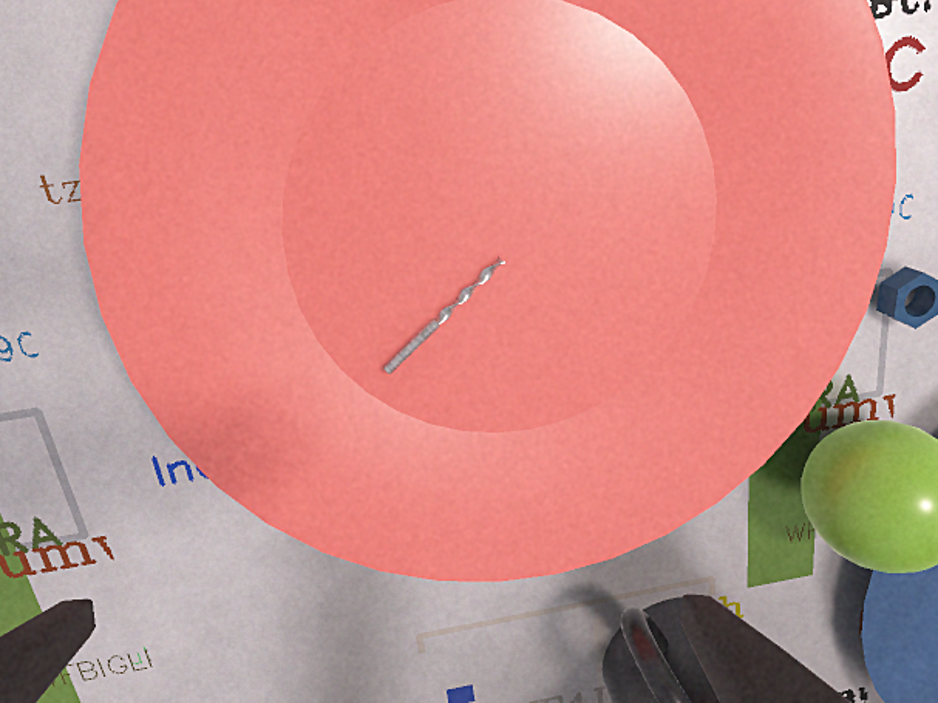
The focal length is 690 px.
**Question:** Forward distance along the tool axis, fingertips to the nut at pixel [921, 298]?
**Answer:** 6.8 inches

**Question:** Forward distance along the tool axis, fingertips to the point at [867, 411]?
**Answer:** 7.2 inches

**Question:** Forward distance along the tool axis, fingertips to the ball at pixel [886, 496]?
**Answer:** 5.2 inches

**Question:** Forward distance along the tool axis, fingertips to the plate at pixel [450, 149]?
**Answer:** 5.7 inches

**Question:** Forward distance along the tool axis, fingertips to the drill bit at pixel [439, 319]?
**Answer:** 5.9 inches

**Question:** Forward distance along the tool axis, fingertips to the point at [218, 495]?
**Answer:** 6.1 inches

